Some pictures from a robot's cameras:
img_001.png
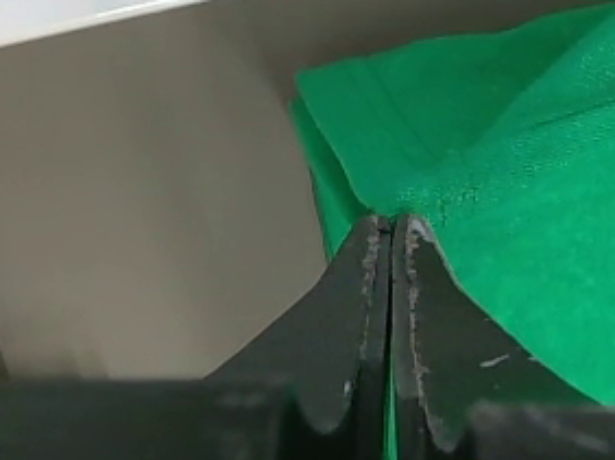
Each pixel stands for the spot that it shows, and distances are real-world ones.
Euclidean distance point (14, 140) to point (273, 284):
0.101 m.
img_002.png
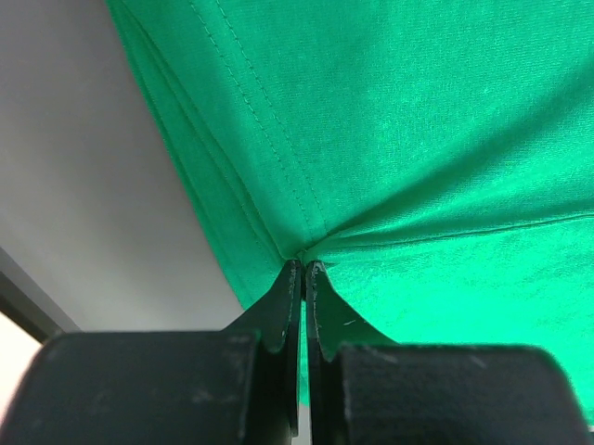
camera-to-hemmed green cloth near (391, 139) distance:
0.124 m.
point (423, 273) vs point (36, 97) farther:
Point (423, 273).
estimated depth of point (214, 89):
0.112 m.
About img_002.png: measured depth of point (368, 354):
0.033 m.
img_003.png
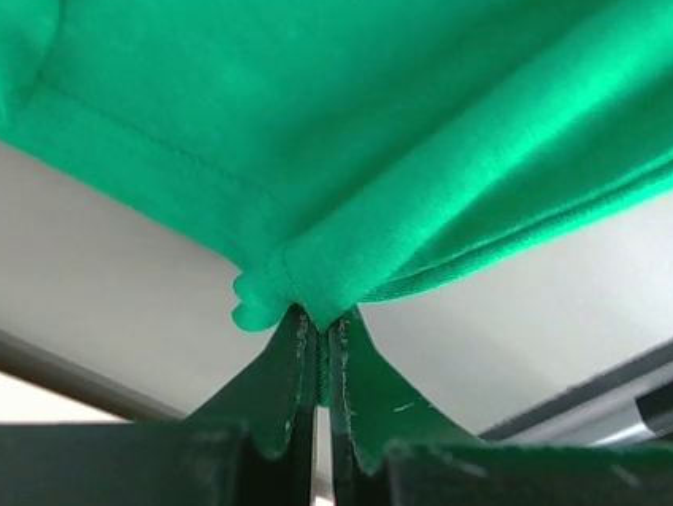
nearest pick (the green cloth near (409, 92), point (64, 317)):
The green cloth near (409, 92).
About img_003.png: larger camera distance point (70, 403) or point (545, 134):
Point (70, 403).
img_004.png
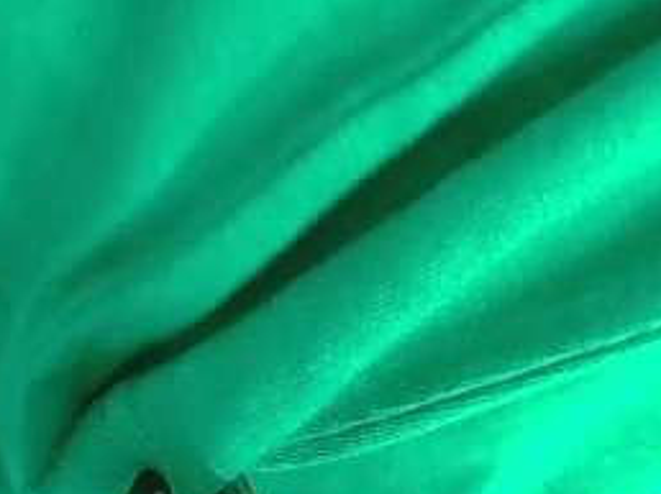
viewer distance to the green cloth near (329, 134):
0.120 m.
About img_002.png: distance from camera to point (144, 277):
0.157 m.
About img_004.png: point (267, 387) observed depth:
0.128 m.
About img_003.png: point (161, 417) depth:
0.263 m.
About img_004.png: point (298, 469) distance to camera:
0.146 m.
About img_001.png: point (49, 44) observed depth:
0.287 m.
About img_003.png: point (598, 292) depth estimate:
0.201 m.
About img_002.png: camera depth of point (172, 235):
0.144 m.
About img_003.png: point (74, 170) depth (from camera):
0.168 m.
